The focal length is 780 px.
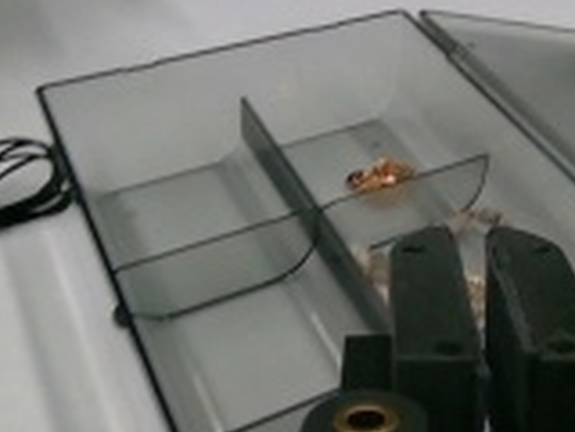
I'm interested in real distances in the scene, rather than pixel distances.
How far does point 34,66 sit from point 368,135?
0.450 feet

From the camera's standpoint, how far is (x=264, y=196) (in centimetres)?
26.6

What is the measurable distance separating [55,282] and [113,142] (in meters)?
0.047

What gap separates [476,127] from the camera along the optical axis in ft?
0.808

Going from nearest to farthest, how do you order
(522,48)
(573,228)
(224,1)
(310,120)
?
1. (573,228)
2. (310,120)
3. (522,48)
4. (224,1)

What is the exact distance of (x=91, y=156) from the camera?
0.849ft

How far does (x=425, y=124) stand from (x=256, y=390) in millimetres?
118

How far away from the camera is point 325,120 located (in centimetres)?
28.7

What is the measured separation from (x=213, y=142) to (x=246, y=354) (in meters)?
0.084

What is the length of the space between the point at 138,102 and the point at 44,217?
49mm

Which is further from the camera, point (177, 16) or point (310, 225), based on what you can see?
point (177, 16)

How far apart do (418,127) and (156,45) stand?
0.403 ft

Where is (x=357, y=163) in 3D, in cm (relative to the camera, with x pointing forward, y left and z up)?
(27.9, -2.6, 1.9)

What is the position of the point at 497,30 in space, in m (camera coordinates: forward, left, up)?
(0.347, -0.096, 0.084)

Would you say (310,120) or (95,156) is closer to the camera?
(95,156)

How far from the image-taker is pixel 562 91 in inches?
12.31

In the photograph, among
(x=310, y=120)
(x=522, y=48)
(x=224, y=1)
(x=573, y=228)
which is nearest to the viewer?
(x=573, y=228)

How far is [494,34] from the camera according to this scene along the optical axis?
1.134 ft

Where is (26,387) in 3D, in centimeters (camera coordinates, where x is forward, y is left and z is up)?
(21.8, 6.8, -4.5)

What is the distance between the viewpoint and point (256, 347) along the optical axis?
0.222 m

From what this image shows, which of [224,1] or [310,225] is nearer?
[310,225]

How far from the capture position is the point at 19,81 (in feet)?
1.054

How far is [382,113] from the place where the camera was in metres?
0.295
